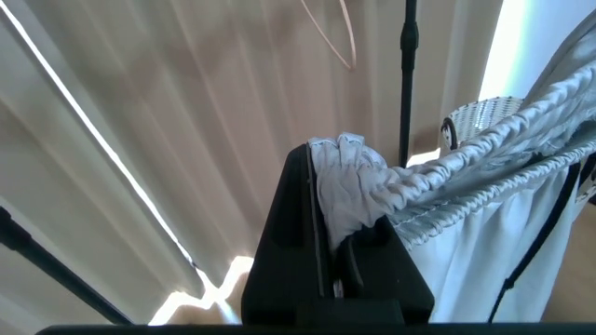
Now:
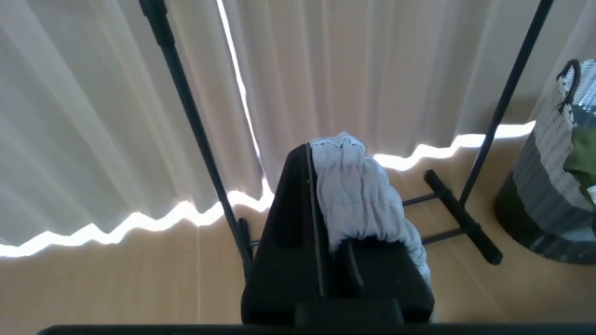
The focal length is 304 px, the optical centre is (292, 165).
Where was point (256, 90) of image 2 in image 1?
[166, 201]
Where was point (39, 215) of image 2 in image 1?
out of view
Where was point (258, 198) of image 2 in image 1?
[200, 297]
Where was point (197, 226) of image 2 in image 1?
out of view
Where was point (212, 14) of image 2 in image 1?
[93, 150]
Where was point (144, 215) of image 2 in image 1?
out of view
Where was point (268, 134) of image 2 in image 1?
[192, 235]
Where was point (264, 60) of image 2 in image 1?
[165, 172]
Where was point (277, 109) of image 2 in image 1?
[194, 210]
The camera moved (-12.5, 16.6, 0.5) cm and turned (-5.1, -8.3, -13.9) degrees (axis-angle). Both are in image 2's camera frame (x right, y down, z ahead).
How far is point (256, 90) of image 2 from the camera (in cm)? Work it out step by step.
In image 1: (166, 201)
Lens distortion: small
With the camera's turn undone = (166, 201) rotated by (5.1, 8.3, 13.9) degrees = (213, 148)
Shift in y = 148 - 90 = 58 px
Pixels from centre = 148 - 165 = -17 px
Depth = (focal length × move down - pixels from centre × move ahead) / shift = (304 × 16.6 - (-17) × 0.5) / 58 = (5046.4 - (-8.5)) / 58 = 5054.9 / 58 = 87.2 cm
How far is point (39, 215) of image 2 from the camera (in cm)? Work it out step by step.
In image 1: out of view, so can't triangulate
Depth by eye ≈ 97.8 cm
